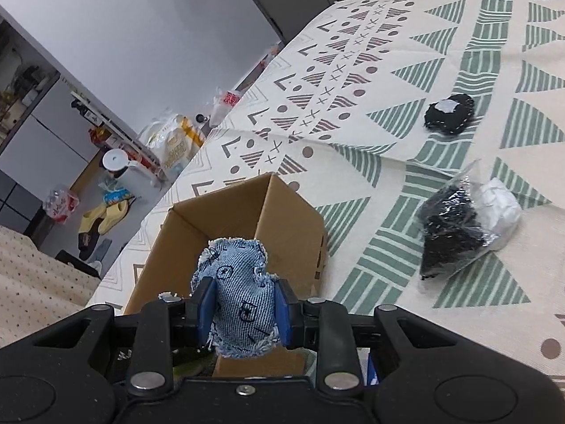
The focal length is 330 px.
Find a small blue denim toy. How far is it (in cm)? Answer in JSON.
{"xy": [238, 290], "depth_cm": 13.3}
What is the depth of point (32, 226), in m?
2.628
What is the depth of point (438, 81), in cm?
32.8
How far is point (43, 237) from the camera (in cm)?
241.1
